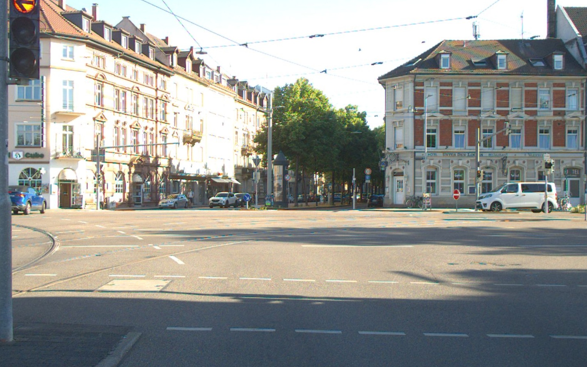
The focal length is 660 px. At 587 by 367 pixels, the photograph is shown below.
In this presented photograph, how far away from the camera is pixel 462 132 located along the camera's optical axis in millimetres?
58579

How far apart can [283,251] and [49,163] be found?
46.6 m

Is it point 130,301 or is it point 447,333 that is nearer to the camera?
point 447,333

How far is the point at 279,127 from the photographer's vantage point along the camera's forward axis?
2675 inches

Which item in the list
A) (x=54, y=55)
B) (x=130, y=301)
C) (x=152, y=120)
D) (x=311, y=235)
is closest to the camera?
(x=130, y=301)

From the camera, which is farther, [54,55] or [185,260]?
[54,55]

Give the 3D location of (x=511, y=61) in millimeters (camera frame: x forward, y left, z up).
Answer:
(60269, -19670, 10539)

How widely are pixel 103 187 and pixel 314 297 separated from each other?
2209 inches

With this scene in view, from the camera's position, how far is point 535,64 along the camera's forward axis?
2349 inches

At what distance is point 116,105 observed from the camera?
212 feet

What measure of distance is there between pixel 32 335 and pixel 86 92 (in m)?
55.1

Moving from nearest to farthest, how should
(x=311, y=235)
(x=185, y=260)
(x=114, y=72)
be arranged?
1. (x=185, y=260)
2. (x=311, y=235)
3. (x=114, y=72)

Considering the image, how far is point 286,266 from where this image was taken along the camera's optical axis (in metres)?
12.4

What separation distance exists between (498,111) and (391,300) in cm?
5294

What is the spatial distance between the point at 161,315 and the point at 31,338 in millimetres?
1629

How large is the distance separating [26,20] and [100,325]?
3031 millimetres

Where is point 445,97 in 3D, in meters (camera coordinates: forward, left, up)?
(58.37, -13.30, 7.21)

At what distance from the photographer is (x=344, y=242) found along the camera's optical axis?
59.4 ft

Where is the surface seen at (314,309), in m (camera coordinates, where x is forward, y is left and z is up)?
(8.25, -0.26, -1.49)

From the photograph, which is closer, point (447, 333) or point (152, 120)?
point (447, 333)

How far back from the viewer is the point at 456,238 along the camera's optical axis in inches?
777

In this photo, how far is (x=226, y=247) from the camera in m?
15.6

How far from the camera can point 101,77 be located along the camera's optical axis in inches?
2410
